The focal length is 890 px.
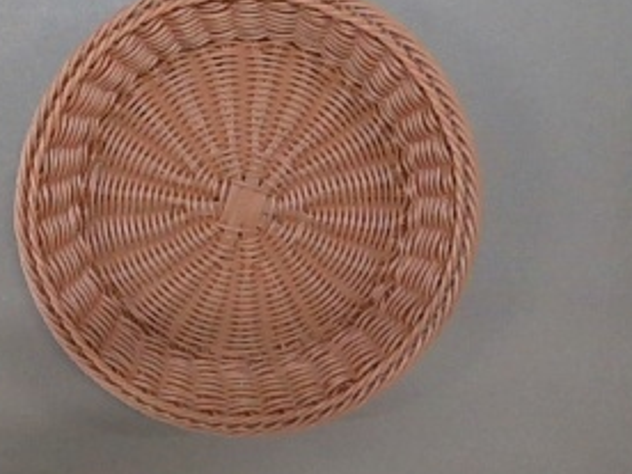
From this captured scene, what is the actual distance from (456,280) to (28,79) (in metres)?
0.313

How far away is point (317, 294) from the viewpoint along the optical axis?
0.619m

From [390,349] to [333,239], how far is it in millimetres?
84

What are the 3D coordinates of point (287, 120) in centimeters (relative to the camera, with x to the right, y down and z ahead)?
(-2.1, -7.7, 60.0)

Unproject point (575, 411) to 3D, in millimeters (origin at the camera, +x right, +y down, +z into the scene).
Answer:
(187, 128, 673)

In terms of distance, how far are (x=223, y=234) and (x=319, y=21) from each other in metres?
0.151

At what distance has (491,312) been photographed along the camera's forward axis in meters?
0.654

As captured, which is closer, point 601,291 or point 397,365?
point 397,365

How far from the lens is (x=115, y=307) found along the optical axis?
596mm

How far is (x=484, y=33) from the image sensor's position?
0.627 m

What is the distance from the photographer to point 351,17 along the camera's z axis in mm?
552

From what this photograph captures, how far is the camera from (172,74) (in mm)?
586

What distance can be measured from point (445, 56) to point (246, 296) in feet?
0.692

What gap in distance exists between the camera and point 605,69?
2.109 ft

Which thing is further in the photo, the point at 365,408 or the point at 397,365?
the point at 365,408

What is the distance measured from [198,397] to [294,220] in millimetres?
136

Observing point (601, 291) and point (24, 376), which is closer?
point (24, 376)

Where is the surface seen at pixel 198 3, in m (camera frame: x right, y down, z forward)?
(-0.073, -0.142, 0.545)

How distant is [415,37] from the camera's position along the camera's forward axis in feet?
1.837

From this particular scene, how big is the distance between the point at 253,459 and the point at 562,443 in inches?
8.97

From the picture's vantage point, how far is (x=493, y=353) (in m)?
0.658
